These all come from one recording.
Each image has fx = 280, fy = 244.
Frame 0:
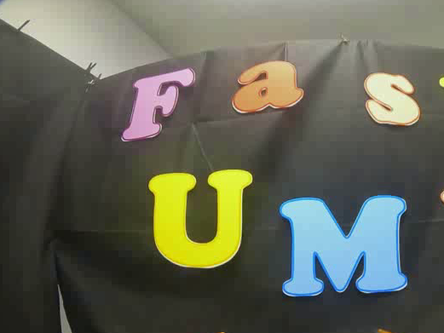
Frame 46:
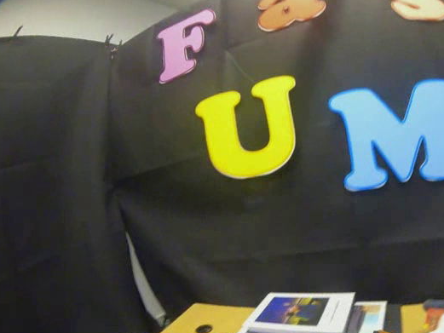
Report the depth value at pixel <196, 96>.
0.938 m, roughly.
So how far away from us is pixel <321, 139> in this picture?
About 0.695 m from the camera.
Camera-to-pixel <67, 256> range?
Looks like 0.884 m.
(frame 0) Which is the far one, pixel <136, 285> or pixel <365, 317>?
Pixel <136, 285> lies farther out.
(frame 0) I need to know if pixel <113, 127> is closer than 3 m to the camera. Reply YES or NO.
YES
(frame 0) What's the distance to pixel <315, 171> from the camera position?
It's roughly 0.733 m from the lens.
